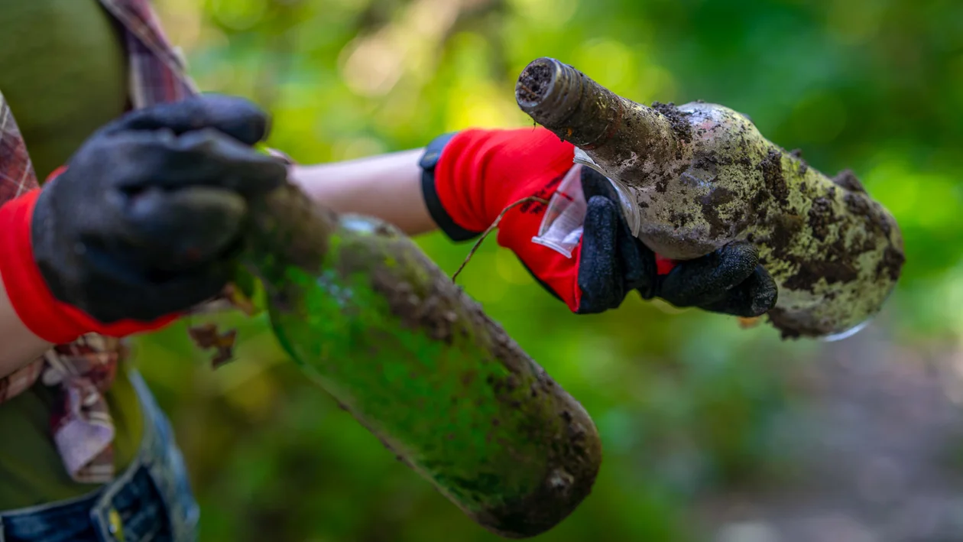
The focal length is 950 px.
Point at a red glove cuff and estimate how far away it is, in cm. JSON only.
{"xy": [496, 171], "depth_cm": 55.4}
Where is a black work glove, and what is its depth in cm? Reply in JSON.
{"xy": [153, 209], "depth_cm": 36.6}
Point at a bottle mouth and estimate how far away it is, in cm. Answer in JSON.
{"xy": [549, 92], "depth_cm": 42.7}
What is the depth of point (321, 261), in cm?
41.2
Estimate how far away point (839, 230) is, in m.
0.522
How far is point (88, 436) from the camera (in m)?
0.559
